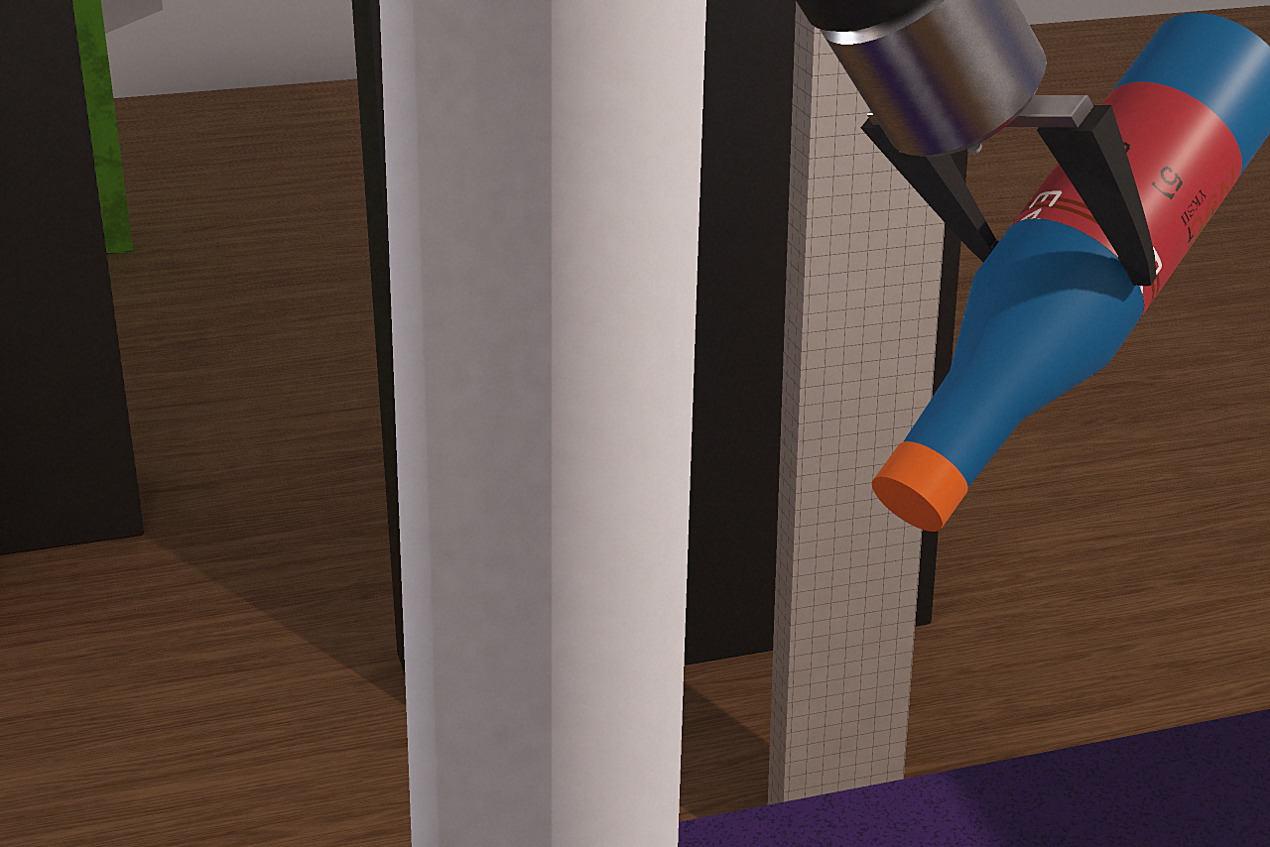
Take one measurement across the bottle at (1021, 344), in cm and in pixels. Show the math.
Physical span ≈ 23.5 cm
Edge pixels: (896, 514), (1253, 34)
Apparent span = √((1253 − 896)² + (514 − 34)²) = 598 px
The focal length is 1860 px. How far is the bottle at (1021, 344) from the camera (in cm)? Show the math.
Depth = focal length × physical span / apparent span = 1860 × 23.5 / 598 = 73.1 cm
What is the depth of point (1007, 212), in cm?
398.9
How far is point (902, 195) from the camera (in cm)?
173.4
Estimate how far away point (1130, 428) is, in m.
3.04
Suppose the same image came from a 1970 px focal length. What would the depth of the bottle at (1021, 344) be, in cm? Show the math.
Depth = focal length × physical span / apparent span = 1970 × 23.5 / 598 = 77.4 cm
